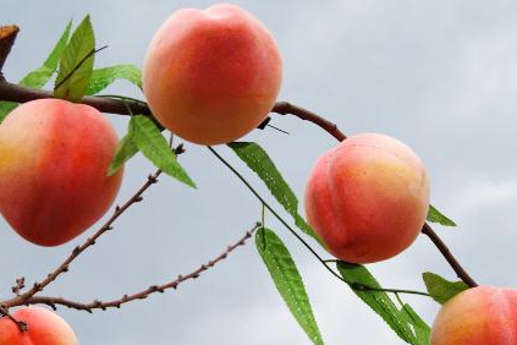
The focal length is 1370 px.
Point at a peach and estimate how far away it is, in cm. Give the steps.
Location: (53, 169)
Edge pixels: (43, 245), (61, 100)
Span in pixels = √((61 - 43)² + (245 - 100)²) = 146 px
Real span ≈ 6.9 cm
Distance from the camera = focal length × real span / span in pixels = 1370 × 6.9 / 146 = 64.7 cm
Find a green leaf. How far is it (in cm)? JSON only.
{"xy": [289, 283], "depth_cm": 72.6}
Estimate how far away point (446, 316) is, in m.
0.74
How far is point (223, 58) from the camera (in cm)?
61.8
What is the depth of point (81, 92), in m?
0.68
